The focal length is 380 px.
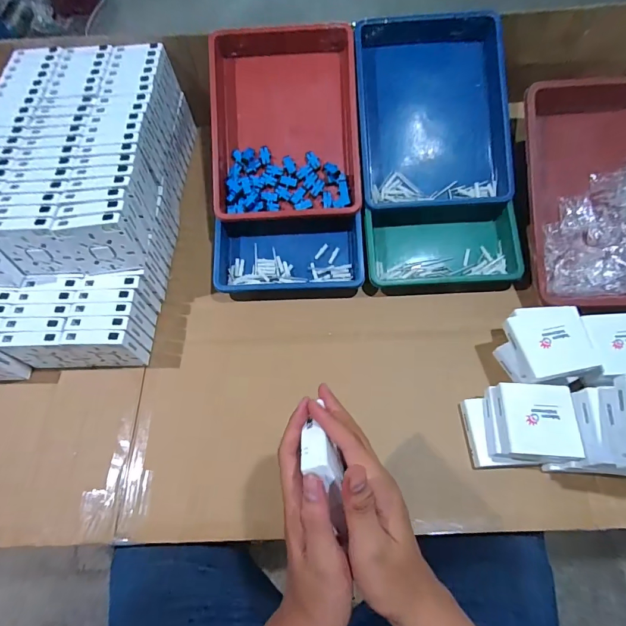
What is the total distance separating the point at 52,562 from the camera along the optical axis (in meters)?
1.111

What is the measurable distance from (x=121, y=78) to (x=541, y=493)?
2.808 ft

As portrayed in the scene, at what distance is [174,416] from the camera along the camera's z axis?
55.6cm

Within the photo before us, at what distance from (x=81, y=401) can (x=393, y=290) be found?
504 millimetres

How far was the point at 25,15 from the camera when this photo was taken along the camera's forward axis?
1954 millimetres

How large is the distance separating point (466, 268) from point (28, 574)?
1427mm

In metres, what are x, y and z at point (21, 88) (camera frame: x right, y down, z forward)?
(-0.455, -0.350, 0.600)

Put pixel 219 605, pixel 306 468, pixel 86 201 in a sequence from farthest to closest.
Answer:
1. pixel 86 201
2. pixel 219 605
3. pixel 306 468

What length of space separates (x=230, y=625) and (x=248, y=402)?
10.32 inches

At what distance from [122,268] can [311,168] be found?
336 millimetres

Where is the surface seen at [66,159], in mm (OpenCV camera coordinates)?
(-347, -216, 540)

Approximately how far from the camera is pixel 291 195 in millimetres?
641

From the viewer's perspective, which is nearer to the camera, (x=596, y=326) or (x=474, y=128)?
(x=596, y=326)

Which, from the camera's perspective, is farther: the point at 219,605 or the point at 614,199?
the point at 614,199

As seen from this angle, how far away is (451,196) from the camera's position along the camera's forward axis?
634mm

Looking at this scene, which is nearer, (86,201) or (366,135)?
(86,201)

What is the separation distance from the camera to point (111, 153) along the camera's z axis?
53.9 centimetres

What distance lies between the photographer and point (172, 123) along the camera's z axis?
0.678 metres

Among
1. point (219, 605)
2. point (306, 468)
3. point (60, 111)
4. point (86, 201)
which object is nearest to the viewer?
point (306, 468)

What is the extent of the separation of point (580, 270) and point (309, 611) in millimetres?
596

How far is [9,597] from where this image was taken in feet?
3.581

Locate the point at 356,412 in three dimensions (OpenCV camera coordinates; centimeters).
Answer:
(6.9, 15.7, 60.7)

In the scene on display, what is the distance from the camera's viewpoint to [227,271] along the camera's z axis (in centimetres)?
63.2
